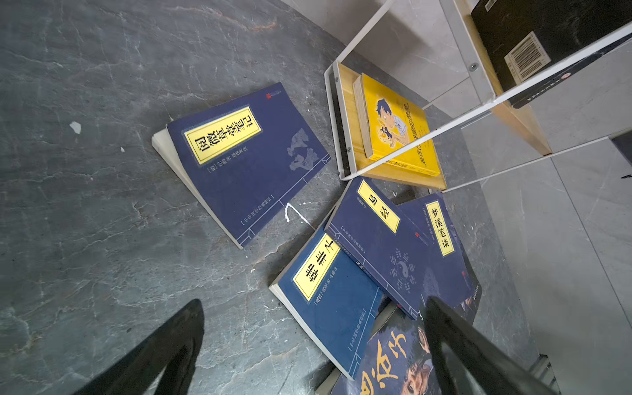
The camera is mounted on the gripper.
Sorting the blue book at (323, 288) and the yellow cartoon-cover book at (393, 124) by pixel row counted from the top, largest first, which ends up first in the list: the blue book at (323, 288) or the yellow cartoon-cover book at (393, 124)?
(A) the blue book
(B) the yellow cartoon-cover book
(A) the blue book
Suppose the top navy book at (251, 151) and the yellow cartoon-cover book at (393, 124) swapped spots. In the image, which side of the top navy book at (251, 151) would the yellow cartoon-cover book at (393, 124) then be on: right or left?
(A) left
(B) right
(A) left
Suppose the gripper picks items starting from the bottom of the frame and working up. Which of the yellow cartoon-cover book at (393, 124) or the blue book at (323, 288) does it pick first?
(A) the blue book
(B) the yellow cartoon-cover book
(A) the blue book
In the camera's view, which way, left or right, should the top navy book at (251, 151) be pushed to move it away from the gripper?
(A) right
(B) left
(B) left
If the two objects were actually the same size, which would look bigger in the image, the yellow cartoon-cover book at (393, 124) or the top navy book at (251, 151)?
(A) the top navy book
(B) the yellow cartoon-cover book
(A) the top navy book
